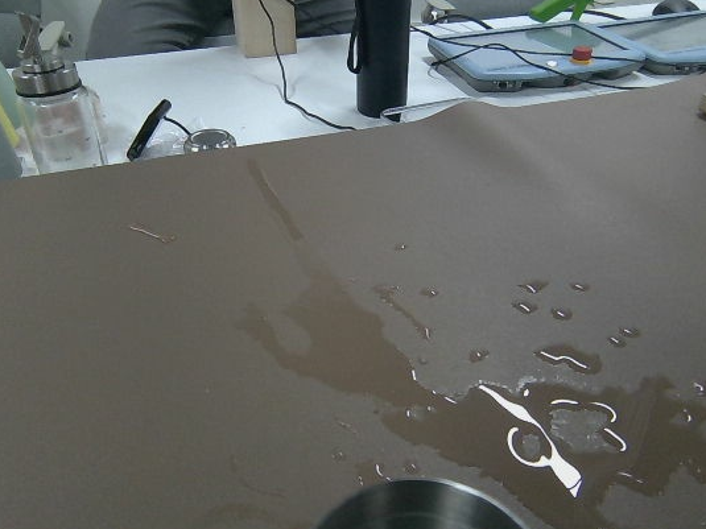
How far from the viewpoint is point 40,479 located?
0.257 metres

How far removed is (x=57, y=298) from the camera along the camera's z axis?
359mm

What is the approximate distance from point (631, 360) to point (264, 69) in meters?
0.865

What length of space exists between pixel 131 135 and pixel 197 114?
0.103 metres

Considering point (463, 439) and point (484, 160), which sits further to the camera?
point (484, 160)

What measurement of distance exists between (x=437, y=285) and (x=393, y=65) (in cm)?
53.2

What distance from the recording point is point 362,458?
26.4 centimetres

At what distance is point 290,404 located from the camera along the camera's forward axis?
11.42 inches

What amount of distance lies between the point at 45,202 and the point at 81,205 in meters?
0.027

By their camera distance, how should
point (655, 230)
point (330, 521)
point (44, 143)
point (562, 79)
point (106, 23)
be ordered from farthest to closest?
1. point (106, 23)
2. point (562, 79)
3. point (44, 143)
4. point (655, 230)
5. point (330, 521)

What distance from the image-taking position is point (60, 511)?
0.801 feet

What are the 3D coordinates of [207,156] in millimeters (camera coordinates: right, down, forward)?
(-122, -91, 518)

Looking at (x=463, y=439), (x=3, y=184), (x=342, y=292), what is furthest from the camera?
(x=3, y=184)

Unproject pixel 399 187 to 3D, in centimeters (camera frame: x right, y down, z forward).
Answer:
(3.5, -5.8, 46.8)

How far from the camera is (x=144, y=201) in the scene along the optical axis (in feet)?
1.488

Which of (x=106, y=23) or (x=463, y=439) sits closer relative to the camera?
(x=463, y=439)

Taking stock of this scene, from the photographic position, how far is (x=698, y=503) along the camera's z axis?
0.245 metres

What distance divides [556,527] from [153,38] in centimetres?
116.2

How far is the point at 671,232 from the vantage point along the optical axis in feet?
1.355

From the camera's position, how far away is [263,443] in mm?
271

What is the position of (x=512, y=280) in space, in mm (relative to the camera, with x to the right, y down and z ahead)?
(96, 10, 370)

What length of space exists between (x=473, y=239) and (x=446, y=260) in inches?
1.26
